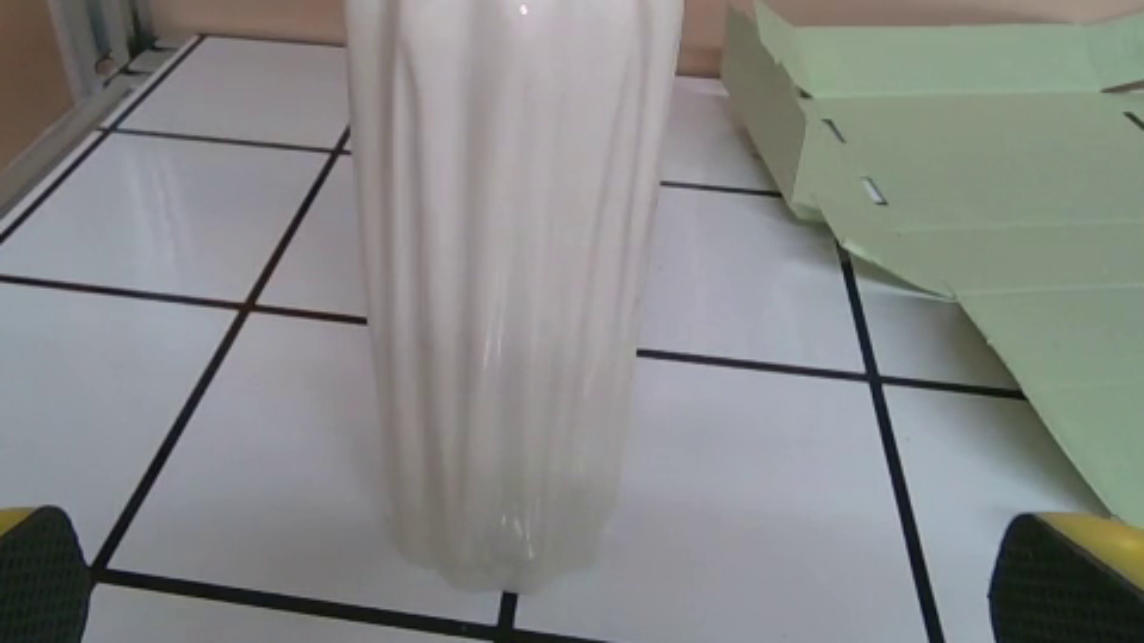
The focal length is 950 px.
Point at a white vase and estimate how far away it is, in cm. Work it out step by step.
Location: (511, 160)
Endpoints: (350, 110), (665, 113)
Apparent span = √((665 − 350)² + (113 − 110)²) = 315 px
Physical span ≈ 5.4 cm
Distance = focal length × physical span / apparent span = 950 × 5.4 / 315 = 16.3 cm
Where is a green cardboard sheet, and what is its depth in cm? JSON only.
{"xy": [1054, 184], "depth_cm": 38.5}
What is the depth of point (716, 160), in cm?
39.2
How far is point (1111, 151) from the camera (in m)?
0.409
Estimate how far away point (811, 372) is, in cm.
28.9
